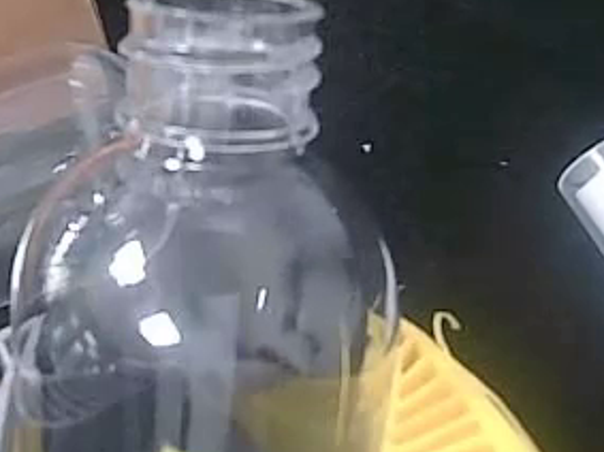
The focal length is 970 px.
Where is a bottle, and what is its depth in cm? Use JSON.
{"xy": [203, 286], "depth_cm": 9.5}
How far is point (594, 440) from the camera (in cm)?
17.2
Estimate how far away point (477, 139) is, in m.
0.20
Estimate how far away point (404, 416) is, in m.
0.11
